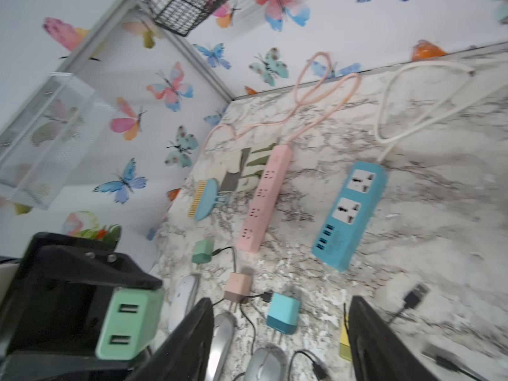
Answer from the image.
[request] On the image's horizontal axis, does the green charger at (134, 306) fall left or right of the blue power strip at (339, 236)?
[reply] Left
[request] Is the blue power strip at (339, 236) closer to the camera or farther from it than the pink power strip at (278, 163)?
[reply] Closer
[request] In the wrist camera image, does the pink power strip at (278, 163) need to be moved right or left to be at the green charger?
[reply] Left
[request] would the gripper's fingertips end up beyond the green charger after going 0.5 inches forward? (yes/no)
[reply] No
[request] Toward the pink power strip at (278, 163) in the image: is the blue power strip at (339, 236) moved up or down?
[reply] Up
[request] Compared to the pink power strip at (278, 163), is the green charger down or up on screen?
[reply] Down
